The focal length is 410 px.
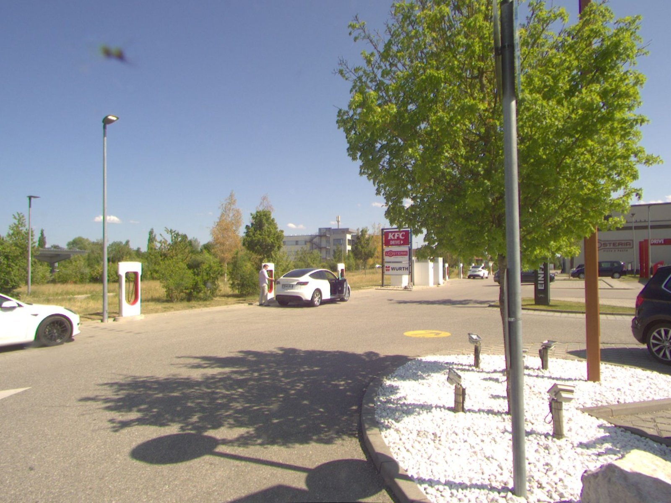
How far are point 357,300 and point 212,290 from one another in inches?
285

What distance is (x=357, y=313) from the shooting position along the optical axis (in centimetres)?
1435

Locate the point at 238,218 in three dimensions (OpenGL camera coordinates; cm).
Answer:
(-1055, 346, -4472)

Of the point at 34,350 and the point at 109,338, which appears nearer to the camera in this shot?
the point at 34,350

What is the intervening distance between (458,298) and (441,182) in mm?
17925

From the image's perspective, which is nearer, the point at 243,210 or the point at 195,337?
the point at 195,337

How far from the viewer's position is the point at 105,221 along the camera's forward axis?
12805 millimetres

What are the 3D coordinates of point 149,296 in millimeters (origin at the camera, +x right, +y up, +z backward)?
(-8345, -1944, -18436)

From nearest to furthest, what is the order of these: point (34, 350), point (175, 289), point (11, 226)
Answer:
point (34, 350)
point (175, 289)
point (11, 226)

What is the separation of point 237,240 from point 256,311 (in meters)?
24.2

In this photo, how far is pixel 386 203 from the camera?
4735 mm

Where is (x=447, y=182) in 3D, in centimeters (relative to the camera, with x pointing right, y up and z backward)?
(100, 59, -370)

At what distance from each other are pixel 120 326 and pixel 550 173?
12.2 meters

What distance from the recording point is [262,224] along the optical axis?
1125 inches

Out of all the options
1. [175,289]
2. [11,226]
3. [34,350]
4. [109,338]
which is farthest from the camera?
[11,226]

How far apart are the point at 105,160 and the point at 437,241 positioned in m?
12.2

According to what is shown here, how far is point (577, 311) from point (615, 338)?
5.14 meters

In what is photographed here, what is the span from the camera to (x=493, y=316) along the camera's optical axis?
1272 cm

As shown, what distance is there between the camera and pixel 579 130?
9.64 feet

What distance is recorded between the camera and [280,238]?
28.7 metres

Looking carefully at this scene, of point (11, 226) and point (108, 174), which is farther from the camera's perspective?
point (11, 226)

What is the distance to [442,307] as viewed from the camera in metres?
16.1

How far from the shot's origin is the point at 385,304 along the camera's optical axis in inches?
703
